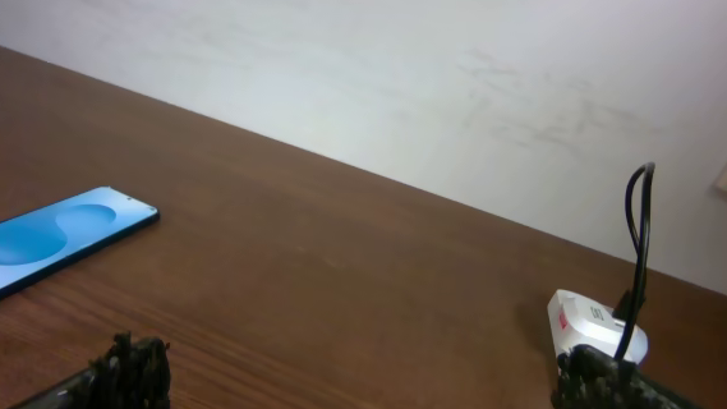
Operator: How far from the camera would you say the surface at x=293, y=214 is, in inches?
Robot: 18.8 in.
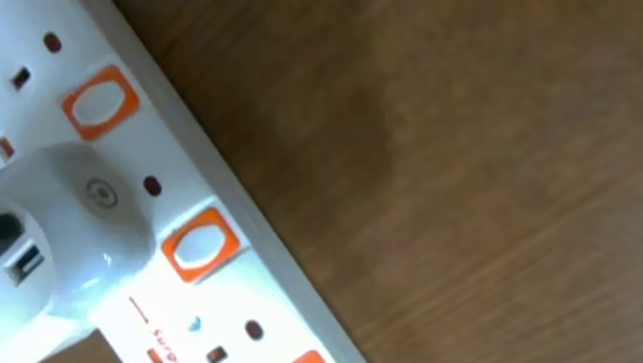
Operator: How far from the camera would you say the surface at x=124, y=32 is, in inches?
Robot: 7.8 in.
